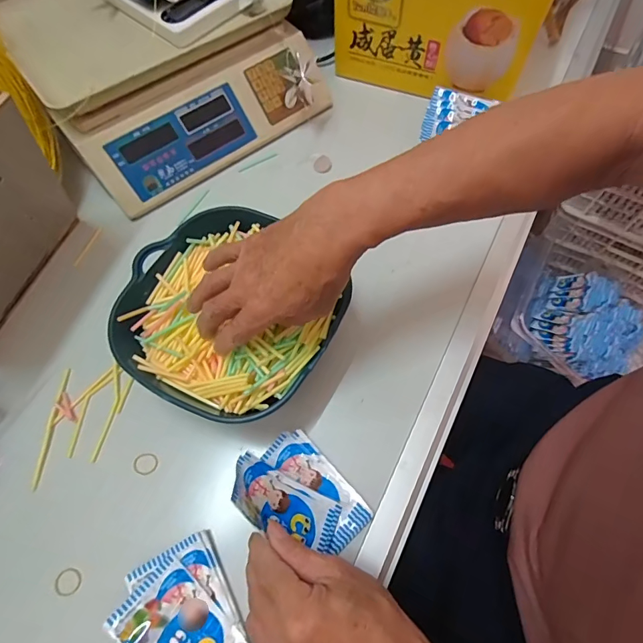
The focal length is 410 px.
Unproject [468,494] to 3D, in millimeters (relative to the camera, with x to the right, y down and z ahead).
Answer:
(177, 208, 478)

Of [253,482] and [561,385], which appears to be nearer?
[253,482]

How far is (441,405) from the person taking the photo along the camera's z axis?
1.409 feet

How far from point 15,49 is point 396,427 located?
70.0 cm

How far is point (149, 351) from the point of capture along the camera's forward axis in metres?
0.405

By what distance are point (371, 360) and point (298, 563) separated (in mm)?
211

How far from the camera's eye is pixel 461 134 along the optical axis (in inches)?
11.04

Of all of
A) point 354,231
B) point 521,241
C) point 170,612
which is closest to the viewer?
point 354,231

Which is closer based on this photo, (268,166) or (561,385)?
(561,385)

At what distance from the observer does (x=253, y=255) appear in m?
0.323

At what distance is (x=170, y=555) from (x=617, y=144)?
471mm

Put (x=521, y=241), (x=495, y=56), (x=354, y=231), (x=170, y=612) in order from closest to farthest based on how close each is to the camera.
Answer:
1. (x=354, y=231)
2. (x=170, y=612)
3. (x=521, y=241)
4. (x=495, y=56)

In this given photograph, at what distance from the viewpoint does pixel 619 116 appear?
0.828 feet

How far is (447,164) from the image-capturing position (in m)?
0.277

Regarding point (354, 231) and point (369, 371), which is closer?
point (354, 231)

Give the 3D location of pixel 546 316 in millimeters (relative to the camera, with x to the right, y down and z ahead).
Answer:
(587, -11, 1035)

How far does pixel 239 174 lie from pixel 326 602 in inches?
19.58

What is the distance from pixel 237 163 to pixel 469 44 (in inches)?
13.44

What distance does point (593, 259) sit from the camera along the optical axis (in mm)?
1069

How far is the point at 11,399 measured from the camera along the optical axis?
448mm

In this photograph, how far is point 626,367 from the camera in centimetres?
102.7

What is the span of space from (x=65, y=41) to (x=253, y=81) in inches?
10.63

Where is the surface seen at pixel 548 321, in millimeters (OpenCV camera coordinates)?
(582, 2, 1017)
